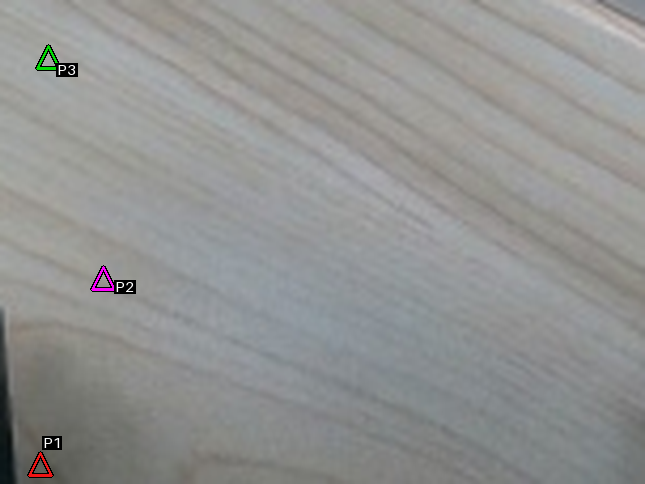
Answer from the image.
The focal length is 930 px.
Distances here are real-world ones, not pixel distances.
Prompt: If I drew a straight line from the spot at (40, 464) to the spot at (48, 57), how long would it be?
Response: 6.2 cm

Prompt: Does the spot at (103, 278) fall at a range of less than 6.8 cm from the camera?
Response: no

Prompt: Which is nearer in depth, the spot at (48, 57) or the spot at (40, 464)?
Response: the spot at (40, 464)

